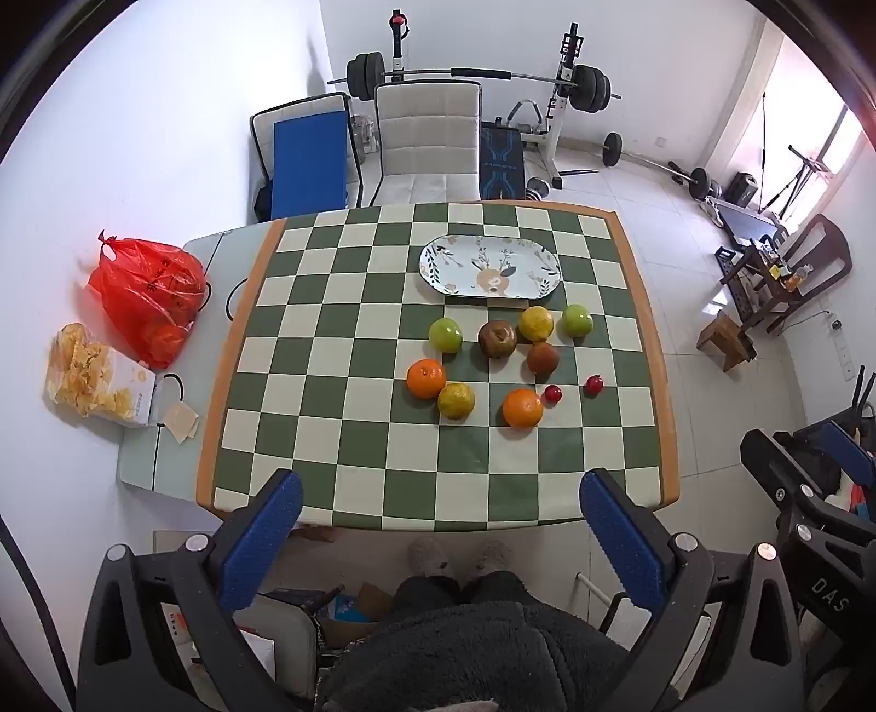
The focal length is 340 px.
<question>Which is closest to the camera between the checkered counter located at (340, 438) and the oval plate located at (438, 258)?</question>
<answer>It's the checkered counter.</answer>
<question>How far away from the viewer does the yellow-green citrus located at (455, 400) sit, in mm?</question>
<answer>About 494 millimeters from the camera.</answer>
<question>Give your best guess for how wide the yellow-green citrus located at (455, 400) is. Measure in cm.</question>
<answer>roughly 5.7 centimeters</answer>
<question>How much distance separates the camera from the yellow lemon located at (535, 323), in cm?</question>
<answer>Close to 54.0 centimeters.</answer>
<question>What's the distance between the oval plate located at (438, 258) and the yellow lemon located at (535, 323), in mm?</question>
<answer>They're about 245 millimeters apart.</answer>
